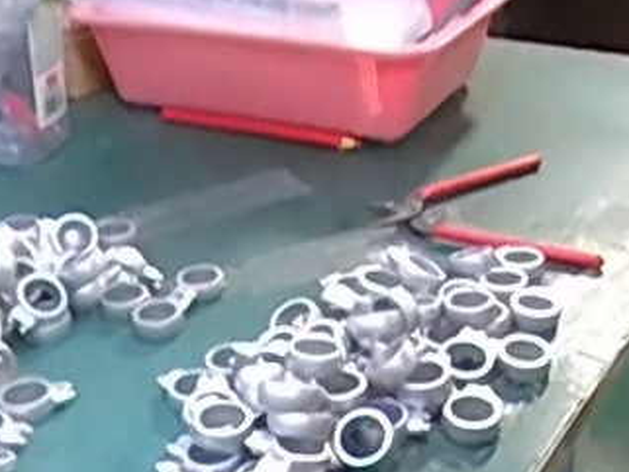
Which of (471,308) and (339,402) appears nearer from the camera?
(339,402)

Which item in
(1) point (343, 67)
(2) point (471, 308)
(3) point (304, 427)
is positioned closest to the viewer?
(3) point (304, 427)

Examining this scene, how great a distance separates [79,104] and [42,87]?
96mm

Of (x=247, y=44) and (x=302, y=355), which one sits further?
(x=247, y=44)

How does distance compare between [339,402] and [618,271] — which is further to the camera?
[618,271]

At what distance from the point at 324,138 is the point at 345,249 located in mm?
160

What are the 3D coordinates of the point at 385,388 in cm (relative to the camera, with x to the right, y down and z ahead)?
(3.0, 6.6, 47.6)

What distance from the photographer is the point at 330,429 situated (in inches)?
17.80

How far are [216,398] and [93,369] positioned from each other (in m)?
0.088

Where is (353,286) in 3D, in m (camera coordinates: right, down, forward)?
(0.020, 0.025, 0.553)

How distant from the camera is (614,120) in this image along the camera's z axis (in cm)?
82.9

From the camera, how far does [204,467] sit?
1.465 ft

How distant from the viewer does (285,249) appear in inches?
25.14

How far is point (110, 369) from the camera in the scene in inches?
21.12

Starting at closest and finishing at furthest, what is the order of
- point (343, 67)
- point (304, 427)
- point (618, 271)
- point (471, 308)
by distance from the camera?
point (304, 427)
point (471, 308)
point (618, 271)
point (343, 67)

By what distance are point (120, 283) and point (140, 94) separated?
28.4 cm

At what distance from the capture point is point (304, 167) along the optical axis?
0.736 meters

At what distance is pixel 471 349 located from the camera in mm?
509

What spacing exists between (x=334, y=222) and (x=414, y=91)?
0.402 ft

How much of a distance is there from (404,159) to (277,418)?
1.094 feet

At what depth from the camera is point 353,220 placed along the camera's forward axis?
65.9 cm

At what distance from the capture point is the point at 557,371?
1.689 ft

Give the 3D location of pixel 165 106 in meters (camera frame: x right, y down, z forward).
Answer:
(-0.110, -0.096, 0.830)
